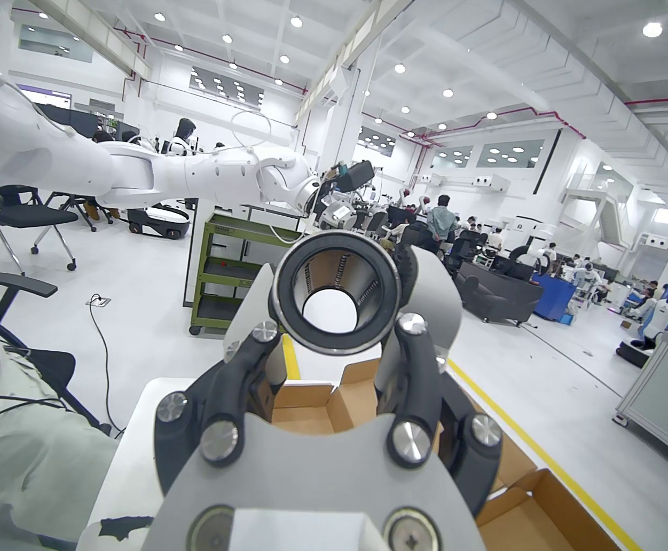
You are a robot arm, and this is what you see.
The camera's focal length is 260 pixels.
<question>How far into the scene is the spot at pixel x=415, y=79, counting from the camera?
(a) 3.2 ft
(b) 15.1 ft
(c) 7.0 ft
(d) 32.6 ft</question>
<answer>b</answer>
<question>In this picture, how far from the camera is the spot at pixel x=77, y=231?
(a) 4.1 ft
(b) 8.3 ft</question>
<answer>b</answer>
<question>depth of the spot at pixel x=597, y=288
(a) 6.0 ft
(b) 9.6 ft
(c) 15.3 ft
(d) 3.8 ft</question>
<answer>c</answer>
<question>What's the z-distance of the spot at pixel x=232, y=16 from the camera?
(a) 6.7 ft
(b) 13.2 ft</question>
<answer>b</answer>
<question>distance from camera to the spot at pixel x=151, y=350?
(a) 9.7 ft
(b) 4.6 ft</question>
<answer>b</answer>
<question>I'd like to know which is nearer the camera: the spot at pixel x=168, y=86 or the spot at pixel x=458, y=356.
(a) the spot at pixel x=458, y=356
(b) the spot at pixel x=168, y=86</question>
<answer>a</answer>
<question>Measure the straight-line distance from the spot at pixel x=168, y=86 to the spot at pixel x=597, y=288.
(a) 34.3 ft
(b) 3.3 ft
(c) 15.7 ft
(d) 7.2 ft</question>
<answer>a</answer>
